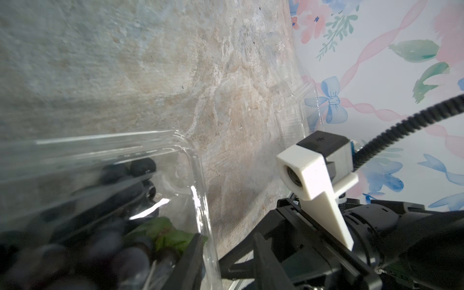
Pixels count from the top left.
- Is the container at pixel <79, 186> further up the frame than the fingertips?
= Yes.
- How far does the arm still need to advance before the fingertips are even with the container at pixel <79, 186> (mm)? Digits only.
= 27
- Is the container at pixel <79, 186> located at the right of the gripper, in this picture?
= No.
